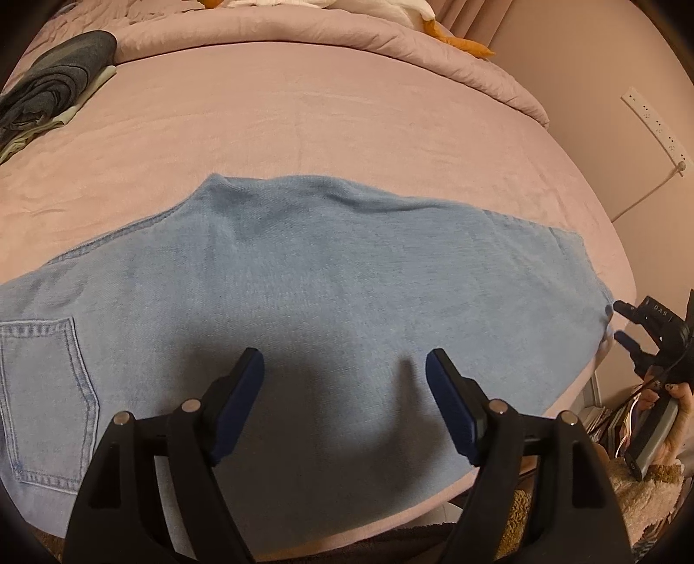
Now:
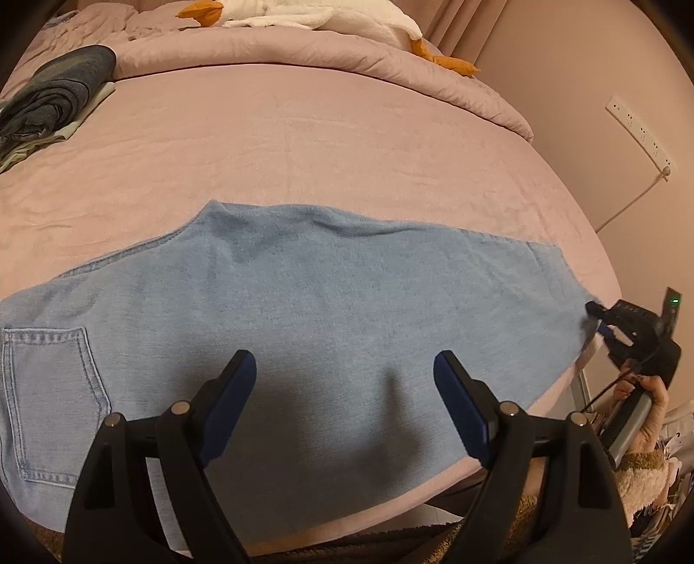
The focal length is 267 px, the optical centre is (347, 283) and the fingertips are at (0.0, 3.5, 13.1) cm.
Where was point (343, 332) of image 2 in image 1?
[361, 322]
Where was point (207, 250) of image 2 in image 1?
[205, 228]
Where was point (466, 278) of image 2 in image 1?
[493, 262]
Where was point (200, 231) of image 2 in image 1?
[198, 207]
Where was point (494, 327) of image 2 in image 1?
[520, 319]
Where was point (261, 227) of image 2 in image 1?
[267, 201]
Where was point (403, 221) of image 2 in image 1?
[426, 197]
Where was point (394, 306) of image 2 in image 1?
[418, 292]
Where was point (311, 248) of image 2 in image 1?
[325, 225]
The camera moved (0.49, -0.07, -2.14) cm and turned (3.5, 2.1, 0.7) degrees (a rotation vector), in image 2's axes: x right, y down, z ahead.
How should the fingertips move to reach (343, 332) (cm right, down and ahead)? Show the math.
Match in image 1: (361, 322)
Lens distortion: small
With the camera's turn undone = (361, 322) rotated by (-3.5, -2.1, -0.7) degrees = (352, 339)
Disparity in x = 352 - 343 = 9 px, too small to triangulate
Estimated depth: about 16.3 cm
Right of the camera = (x - centre x) * depth / focal length = (343 - 347) * 16.3 / 267 = -0.2 cm
Down from the camera = (y - centre y) * depth / focal length = (332 - 283) * 16.3 / 267 = 3.0 cm
From the fingertips = (right, down, depth) - fingertips = (-0.2, 3.0, 16.3) - (0.0, 3.5, 13.1) = (-0.2, -0.5, 3.2) cm
Is that point where the fingertips would close? no
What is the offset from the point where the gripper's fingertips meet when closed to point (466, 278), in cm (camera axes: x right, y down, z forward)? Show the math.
Match in image 1: (493, 262)
Lens distortion: too large to triangulate
Estimated depth: about 22.0 cm
Right of the camera: about 10.6 cm
Down from the camera: about -0.5 cm
From the fingertips = (right, down, depth) - fingertips = (10.6, -0.5, 22.0) - (0.0, 3.5, 13.1) = (10.6, -4.0, 8.9) cm
Is that point where the fingertips would close? no
